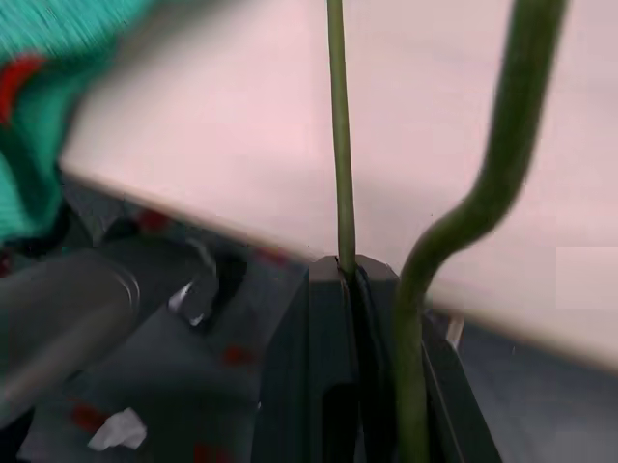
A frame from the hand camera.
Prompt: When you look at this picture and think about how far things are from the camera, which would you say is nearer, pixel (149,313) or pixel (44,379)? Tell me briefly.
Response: Pixel (44,379) is nearer the lens.

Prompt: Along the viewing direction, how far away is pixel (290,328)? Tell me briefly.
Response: Maybe 7.0 cm.

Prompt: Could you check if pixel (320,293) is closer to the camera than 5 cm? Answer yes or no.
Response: No.

